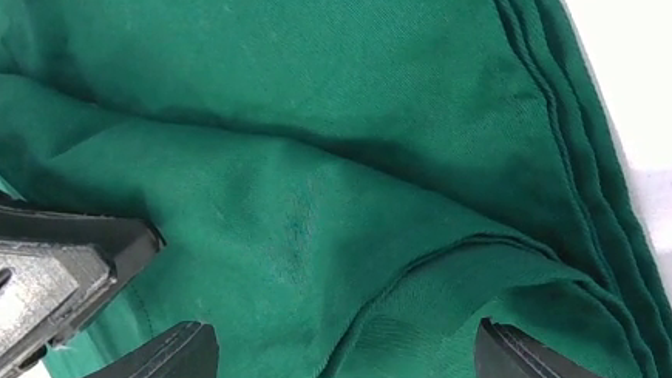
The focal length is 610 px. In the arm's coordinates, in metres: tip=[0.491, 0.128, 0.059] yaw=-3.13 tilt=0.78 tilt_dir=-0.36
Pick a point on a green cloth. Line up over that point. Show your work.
Green cloth: pixel (326, 79)
Where the gripper would land: (350, 315)
Offset right in the image ~ -0.044 m
Offset up in the image ~ 0.041 m
Image right, in the arm's axes = (cos(yaw), sin(yaw)) = (cos(-3.13), sin(-3.13)) = (-1.000, -0.012)
Image up, in the arm's axes = (-sin(yaw), cos(yaw)) = (0.012, -1.000)
Move = offset right * image right + offset up * image up = -0.044 * (-1.000, -0.012) + 0.041 * (0.012, -1.000) = (0.044, -0.040) m
New position = tip + move = (0.491, 0.128) + (0.044, -0.040) = (0.535, 0.088) m
Length of the move = sqrt(0.044**2 + (-0.040)**2) = 0.059 m
Already lined up (within 0.02 m)? 0.059 >= 0.02, so no
